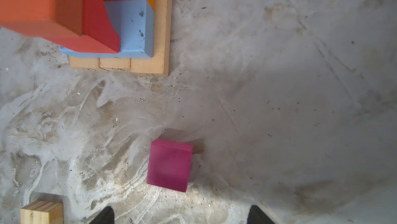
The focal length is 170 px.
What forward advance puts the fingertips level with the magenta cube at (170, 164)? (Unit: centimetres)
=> 3.0 centimetres.
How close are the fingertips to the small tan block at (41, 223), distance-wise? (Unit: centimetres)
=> 13.1 centimetres.
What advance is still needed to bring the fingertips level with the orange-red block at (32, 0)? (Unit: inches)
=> 0.3 inches.
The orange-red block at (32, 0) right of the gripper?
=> No.
